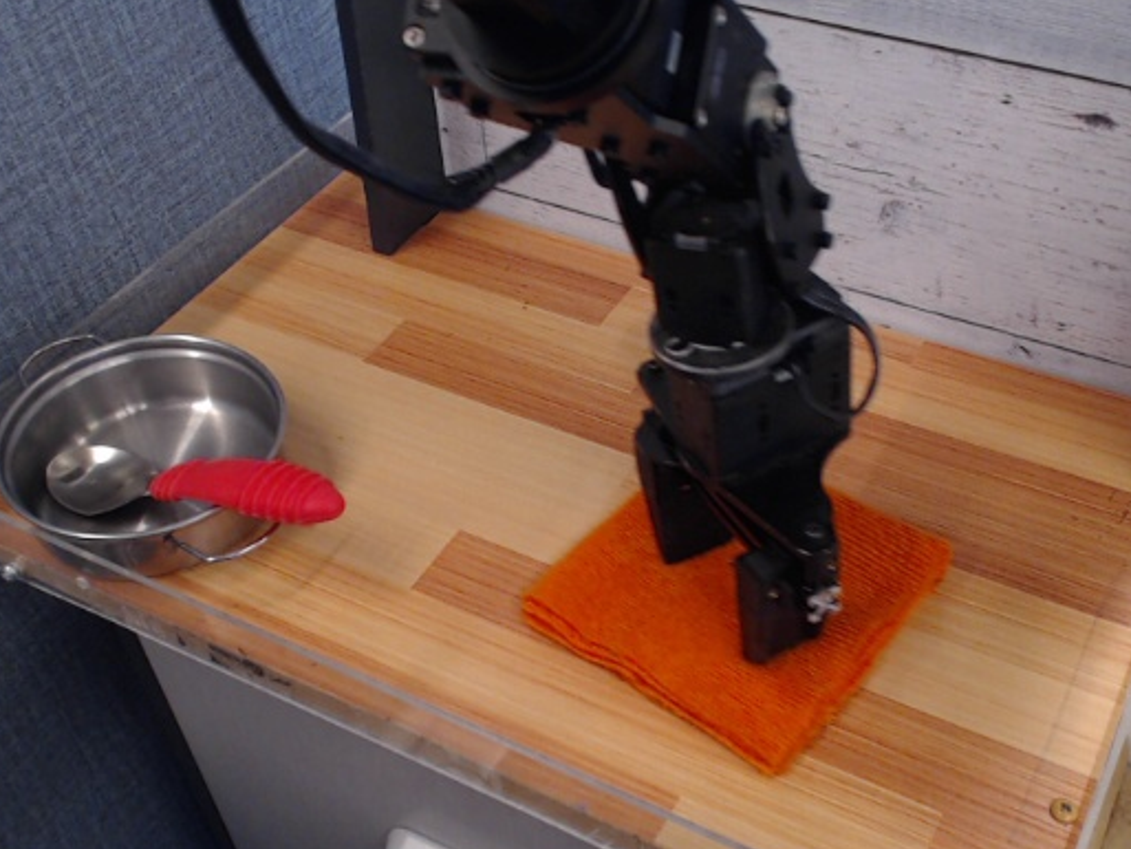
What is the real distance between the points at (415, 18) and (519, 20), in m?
0.040
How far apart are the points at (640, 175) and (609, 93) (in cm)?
5.5
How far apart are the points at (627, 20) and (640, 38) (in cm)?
0.4
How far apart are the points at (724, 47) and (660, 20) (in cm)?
4.6
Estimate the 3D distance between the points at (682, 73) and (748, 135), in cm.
2.6
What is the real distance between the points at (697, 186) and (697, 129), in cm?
2.9
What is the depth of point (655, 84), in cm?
28.1
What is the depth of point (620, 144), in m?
0.300
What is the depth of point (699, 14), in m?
0.294
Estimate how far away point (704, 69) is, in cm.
29.1
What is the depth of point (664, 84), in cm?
28.4
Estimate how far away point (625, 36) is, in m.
0.250
